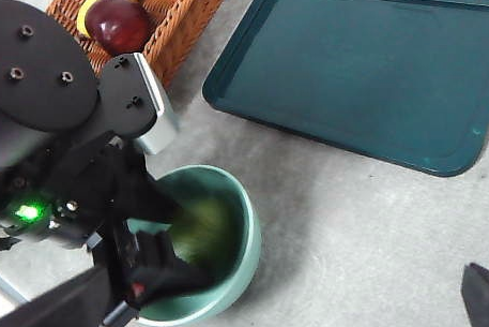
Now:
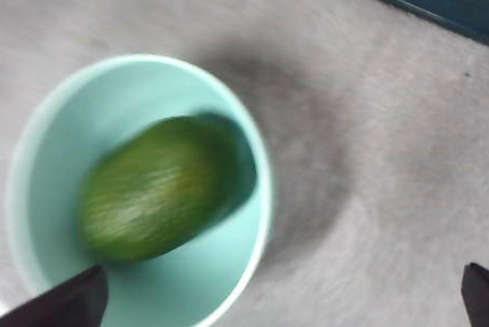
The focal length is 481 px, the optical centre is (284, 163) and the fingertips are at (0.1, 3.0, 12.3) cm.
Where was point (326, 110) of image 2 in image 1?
[293, 203]
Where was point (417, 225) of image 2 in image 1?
[349, 264]
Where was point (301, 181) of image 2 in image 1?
[279, 246]
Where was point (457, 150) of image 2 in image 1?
[368, 217]
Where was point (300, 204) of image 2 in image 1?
[278, 260]
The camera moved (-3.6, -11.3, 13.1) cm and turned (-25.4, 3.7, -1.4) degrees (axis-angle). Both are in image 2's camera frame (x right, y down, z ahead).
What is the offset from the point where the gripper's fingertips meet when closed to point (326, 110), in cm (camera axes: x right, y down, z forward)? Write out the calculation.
In image 1: (293, 203)
Lens distortion: small
Corrected for the turn = (293, 203) rotated by (25.4, -3.7, 1.4) degrees = (263, -19)
Shift in y = -19 - 110 = -129 px
Pixels from centre = -19 - 163 = -182 px
Depth = (focal length * move down - pixels from centre * move ahead) / shift = (481 * (-11.3) - (-182) * 13.1) / (-129) = (-5435.3 - (-2384.2)) / (-129) = -3051.1 / (-129) = 23.7 cm
Right of the camera = (x - centre x) * depth / focal length = (326 - 284) * 23.7 / 481 = 2.1 cm
Down from the camera = (y - centre y) * depth / focal length = (110 - 163) * 23.7 / 481 = -2.6 cm
From the fingertips = (right, down, depth) - fingertips = (2.1, -2.6, 23.7) - (0.1, 3.0, 12.3) = (2.0, -5.6, 11.4) cm
If I closed now, would that point be between the fingertips? no
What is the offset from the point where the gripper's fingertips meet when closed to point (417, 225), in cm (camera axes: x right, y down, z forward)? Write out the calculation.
In image 1: (349, 264)
Lens distortion: small
Corrected for the turn = (349, 264) rotated by (25.4, -3.7, 1.4) degrees = (318, 48)
Shift in y = 48 - 225 = -177 px
Pixels from centre = 48 - 163 = -115 px
Depth = (focal length * move down - pixels from centre * move ahead) / shift = (481 * (-11.3) - (-115) * 13.1) / (-177) = (-5435.3 - (-1506.5)) / (-177) = -3928.8 / (-177) = 22.2 cm
Right of the camera = (x - centre x) * depth / focal length = (417 - 284) * 22.2 / 481 = 6.1 cm
Down from the camera = (y - centre y) * depth / focal length = (225 - 163) * 22.2 / 481 = 2.9 cm
From the fingertips = (right, down, depth) - fingertips = (6.1, 2.9, 22.2) - (0.1, 3.0, 12.3) = (6.0, -0.1, 9.9) cm
If I closed now, would that point be between the fingertips? no
